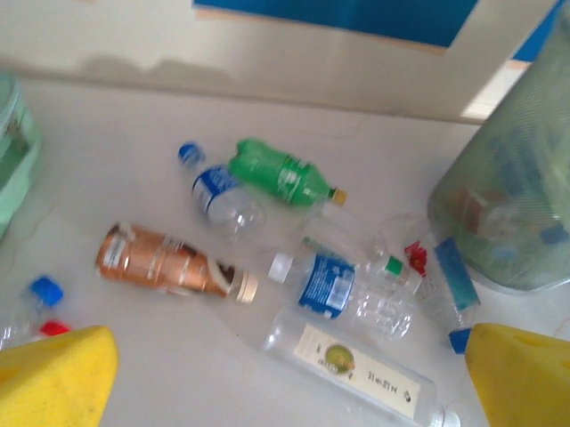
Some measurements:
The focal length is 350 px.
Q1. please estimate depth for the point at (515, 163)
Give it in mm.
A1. 373

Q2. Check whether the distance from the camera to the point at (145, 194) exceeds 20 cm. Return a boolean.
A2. true

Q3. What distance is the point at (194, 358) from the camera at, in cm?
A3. 35.5

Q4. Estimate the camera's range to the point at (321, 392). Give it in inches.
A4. 14.3

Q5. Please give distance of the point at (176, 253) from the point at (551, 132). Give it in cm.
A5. 37.8

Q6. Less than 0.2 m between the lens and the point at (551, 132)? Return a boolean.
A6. false

